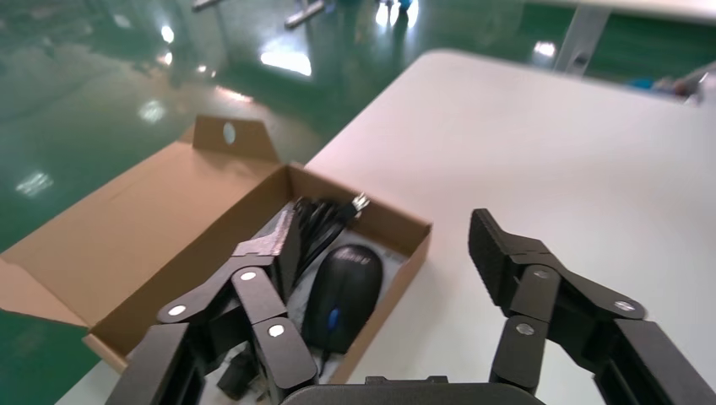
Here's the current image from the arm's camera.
[request] Quick one: depth of the spot at [496, 125]?
[1] 1104 millimeters
[2] 255 millimeters
[3] 122 millimeters
[4] 530 millimeters
[reply] [4]
[request] Tell me how far into the scene the spot at [120, 207] sits, measured from the camera.
[1] 216 millimeters
[2] 125 millimeters
[3] 372 millimeters
[reply] [3]
[request] Camera-wise, the spot at [464, 294] or the spot at [404, 206], which is closer?
[1] the spot at [404, 206]
[2] the spot at [464, 294]
[reply] [2]
[request] Looking at this photo, what's the depth of the spot at [406, 145]?
[1] 323 millimeters
[2] 503 millimeters
[reply] [2]
[request] Quick check: how far is the spot at [496, 125] from the spot at [464, 294]?
[1] 550 millimeters
[2] 288 millimeters
[reply] [2]
[request] For this photo, is the spot at [561, 117] or the spot at [127, 202] closer to the camera?
[1] the spot at [561, 117]
[2] the spot at [127, 202]
[reply] [2]
